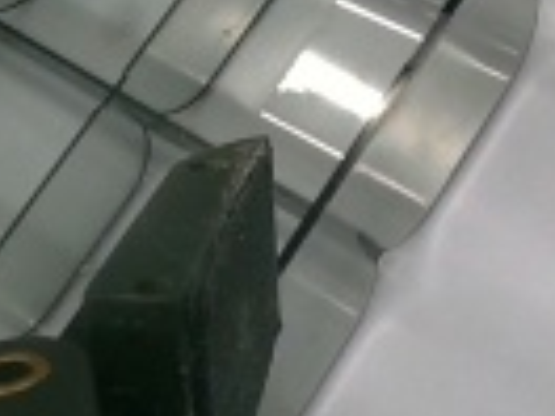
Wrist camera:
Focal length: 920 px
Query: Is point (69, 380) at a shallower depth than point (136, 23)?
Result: yes
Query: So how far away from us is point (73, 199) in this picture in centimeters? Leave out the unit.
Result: 19.3
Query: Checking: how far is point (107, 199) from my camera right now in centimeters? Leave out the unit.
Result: 20.2
